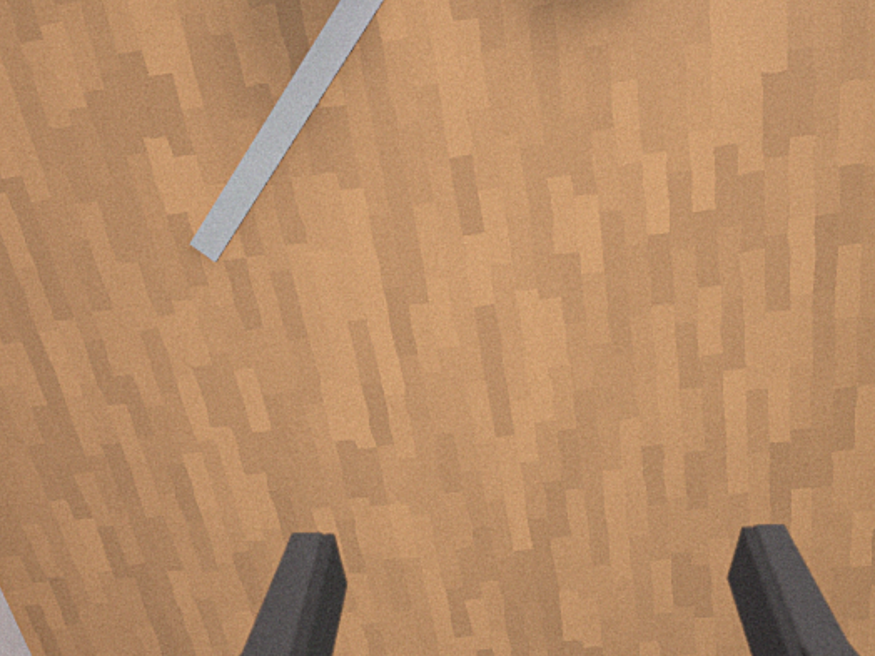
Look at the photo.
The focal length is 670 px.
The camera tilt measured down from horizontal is 70 deg.
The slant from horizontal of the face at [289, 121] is 0 deg.
